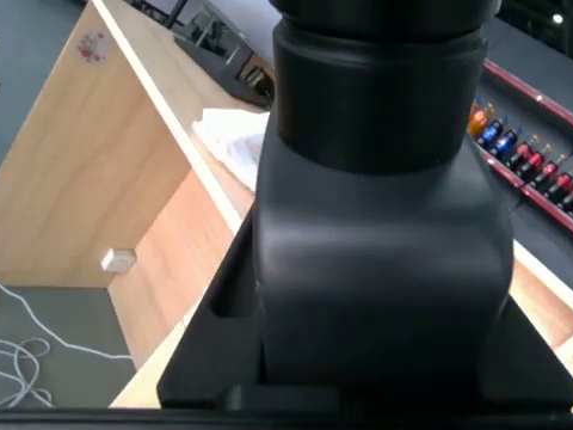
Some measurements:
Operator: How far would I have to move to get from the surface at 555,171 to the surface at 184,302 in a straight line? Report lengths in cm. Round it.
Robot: 201 cm
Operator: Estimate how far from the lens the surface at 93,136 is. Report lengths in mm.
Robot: 1116 mm
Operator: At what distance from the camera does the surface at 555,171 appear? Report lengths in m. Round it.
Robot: 2.02 m
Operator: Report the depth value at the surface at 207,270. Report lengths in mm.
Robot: 1210 mm
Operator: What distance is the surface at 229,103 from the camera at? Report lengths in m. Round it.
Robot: 0.88 m
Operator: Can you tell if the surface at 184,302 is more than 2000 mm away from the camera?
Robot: Nope
